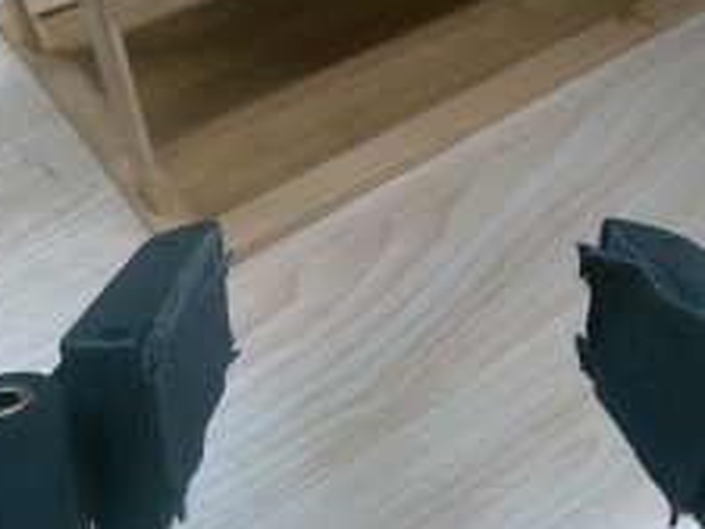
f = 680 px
The point at (255, 186) has a depth from the camera of 0.317 meters.
The picture puts the point at (365, 411) at a depth of 0.259 meters.
The point at (672, 464) is at a depth of 0.087 meters.
The point at (568, 270) is at a depth of 0.303 meters.
Of the point at (142, 449) and the point at (14, 314), the one sitting further away is the point at (14, 314).
Measured from the camera, the point at (29, 98) is 0.353 meters away.
As the crow flies, the point at (568, 270) to the point at (255, 186) is 0.148 meters.
